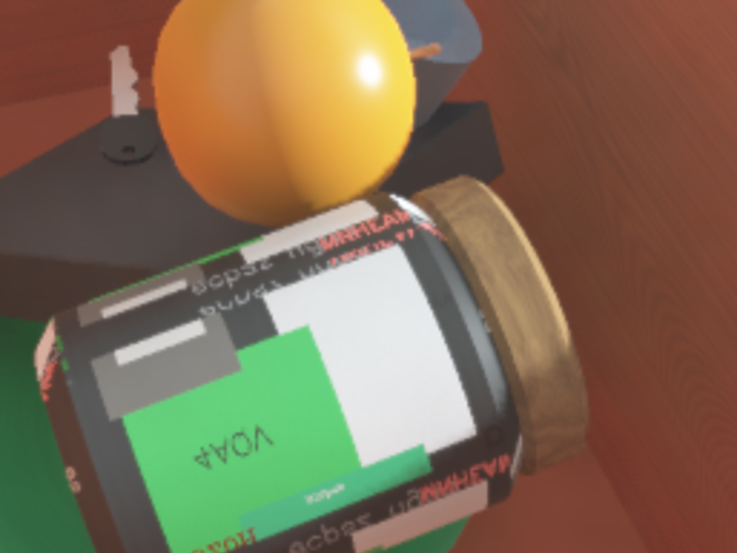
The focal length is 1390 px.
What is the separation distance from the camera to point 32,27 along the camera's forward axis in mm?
517

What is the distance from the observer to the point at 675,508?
0.44m

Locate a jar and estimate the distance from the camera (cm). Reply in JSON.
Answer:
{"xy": [311, 399], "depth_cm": 27.1}

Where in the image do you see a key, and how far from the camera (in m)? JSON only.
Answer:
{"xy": [127, 124], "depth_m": 0.440}

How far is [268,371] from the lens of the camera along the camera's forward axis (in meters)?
0.27

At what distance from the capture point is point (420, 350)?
0.901 ft

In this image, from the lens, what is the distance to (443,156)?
38.9cm

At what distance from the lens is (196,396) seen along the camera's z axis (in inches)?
10.61
